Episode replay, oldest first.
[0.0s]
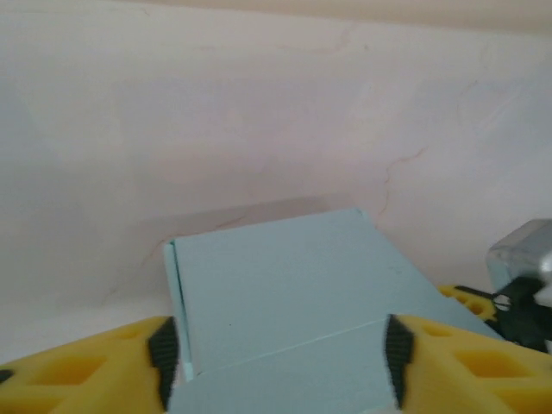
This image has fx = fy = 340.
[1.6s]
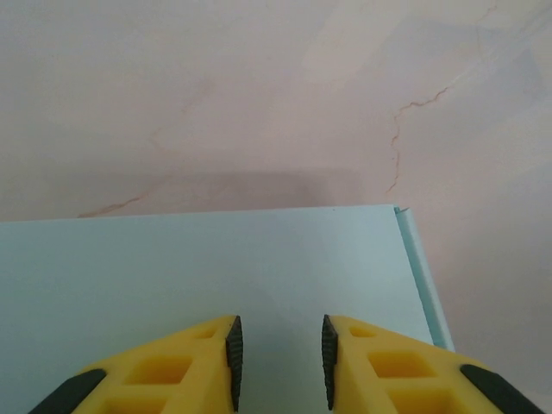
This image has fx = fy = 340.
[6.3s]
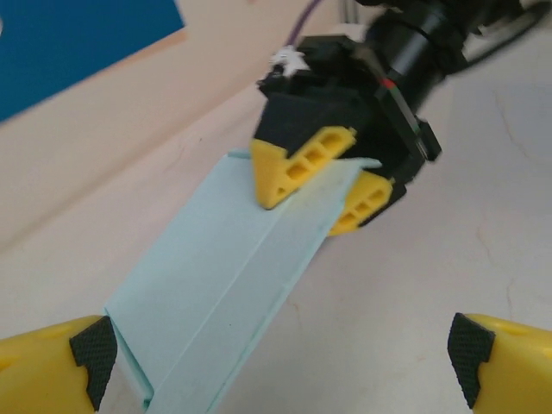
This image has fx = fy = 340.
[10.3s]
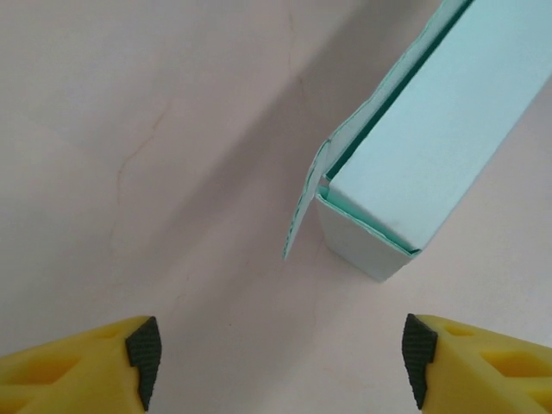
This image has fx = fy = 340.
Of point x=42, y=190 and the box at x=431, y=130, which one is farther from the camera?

Point x=42, y=190

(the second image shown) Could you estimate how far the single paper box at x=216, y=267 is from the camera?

10.4 centimeters

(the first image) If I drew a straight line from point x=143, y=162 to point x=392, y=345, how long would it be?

26.2 centimeters

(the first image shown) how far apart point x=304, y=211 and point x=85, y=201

18.1 centimeters

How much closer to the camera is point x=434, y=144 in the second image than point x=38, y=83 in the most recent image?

8.7 centimeters

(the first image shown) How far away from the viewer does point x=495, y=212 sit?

36.1 centimeters

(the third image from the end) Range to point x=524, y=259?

22.0 centimeters

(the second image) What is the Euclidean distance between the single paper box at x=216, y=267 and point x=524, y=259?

21.6 centimeters

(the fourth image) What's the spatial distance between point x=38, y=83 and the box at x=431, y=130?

34.6 centimeters

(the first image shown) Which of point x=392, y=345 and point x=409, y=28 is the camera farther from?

Point x=409, y=28

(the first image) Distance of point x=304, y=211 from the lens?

30.8 centimeters

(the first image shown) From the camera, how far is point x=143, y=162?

29.4 centimeters

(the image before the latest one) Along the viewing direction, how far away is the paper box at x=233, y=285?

17.3 centimeters

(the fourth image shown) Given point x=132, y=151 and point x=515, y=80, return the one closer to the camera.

Point x=515, y=80

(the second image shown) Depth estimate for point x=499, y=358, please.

18.3 centimeters

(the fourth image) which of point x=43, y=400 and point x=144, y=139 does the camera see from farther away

Point x=144, y=139

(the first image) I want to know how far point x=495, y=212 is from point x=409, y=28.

29.3 centimeters

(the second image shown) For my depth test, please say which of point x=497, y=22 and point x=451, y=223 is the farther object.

Point x=497, y=22

